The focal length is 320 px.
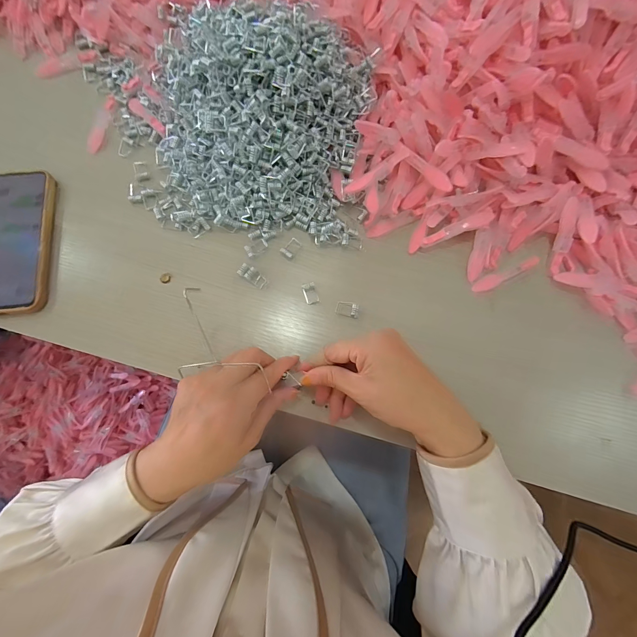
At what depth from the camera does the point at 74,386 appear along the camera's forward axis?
752 millimetres

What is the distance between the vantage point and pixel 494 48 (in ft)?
1.102

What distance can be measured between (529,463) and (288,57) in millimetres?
469

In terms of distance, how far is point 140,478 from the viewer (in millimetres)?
241

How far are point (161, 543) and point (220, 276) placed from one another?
23.6cm

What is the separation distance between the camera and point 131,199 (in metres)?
0.343

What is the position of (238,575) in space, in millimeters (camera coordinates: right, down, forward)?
(-57, 184, 220)

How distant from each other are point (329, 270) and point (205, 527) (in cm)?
26.3

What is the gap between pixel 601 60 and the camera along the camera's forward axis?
1.056 feet

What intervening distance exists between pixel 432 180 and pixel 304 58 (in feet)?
0.580

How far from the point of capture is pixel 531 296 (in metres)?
0.340

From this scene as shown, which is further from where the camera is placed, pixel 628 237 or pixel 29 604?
pixel 628 237

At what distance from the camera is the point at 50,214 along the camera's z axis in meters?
0.337

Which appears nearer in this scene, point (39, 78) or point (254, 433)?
point (254, 433)

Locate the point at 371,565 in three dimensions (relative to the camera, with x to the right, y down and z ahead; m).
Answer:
(0.067, 0.316, 0.397)

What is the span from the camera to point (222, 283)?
1.075 ft

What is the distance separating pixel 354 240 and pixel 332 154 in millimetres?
95

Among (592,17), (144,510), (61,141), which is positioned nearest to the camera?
(144,510)

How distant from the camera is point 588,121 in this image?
1.131ft

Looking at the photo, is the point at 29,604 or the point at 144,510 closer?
the point at 29,604

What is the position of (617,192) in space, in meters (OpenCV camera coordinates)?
(0.296, -0.124, 0.327)

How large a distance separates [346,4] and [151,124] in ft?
0.857

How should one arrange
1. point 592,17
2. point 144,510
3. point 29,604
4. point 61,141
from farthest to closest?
1. point 61,141
2. point 592,17
3. point 144,510
4. point 29,604
